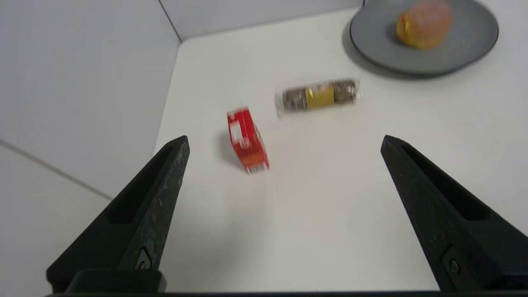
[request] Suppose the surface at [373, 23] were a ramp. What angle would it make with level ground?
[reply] 15 deg
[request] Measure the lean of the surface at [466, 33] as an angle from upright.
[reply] 80 deg
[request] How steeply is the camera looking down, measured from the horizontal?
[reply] 57 deg
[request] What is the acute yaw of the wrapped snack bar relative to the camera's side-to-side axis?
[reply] 6 deg
